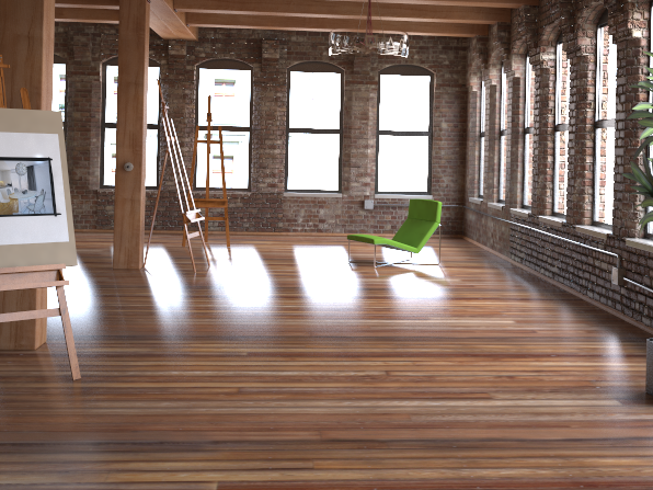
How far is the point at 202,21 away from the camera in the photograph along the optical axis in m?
13.7

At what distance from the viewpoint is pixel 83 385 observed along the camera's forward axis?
5717mm

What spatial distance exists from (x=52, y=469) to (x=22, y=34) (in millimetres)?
3312

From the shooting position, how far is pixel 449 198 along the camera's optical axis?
15961 mm

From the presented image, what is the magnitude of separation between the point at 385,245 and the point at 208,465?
299 inches

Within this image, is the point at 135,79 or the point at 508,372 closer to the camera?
the point at 508,372

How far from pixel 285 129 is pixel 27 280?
10.4m

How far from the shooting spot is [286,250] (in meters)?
13.4

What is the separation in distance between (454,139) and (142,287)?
7636mm

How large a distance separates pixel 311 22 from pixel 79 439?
32.6 ft

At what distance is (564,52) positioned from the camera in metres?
9.90

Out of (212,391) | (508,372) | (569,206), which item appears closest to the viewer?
(212,391)

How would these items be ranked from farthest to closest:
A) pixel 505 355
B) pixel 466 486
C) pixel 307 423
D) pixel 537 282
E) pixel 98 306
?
pixel 537 282, pixel 98 306, pixel 505 355, pixel 307 423, pixel 466 486

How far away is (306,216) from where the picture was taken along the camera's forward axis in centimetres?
1590

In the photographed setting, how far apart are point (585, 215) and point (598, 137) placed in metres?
0.79

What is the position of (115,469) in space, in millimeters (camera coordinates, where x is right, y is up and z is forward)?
(-877, -933, 4257)

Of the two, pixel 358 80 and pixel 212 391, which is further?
pixel 358 80

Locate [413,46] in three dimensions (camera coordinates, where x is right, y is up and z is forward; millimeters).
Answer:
(1422, 3246, 15651)

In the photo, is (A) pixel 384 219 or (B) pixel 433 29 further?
(A) pixel 384 219

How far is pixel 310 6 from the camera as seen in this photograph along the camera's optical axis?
40.2 ft

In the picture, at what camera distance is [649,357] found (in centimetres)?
557

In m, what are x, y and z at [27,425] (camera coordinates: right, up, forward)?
(-1.43, -0.86, 4.90)

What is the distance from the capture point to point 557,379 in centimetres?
594
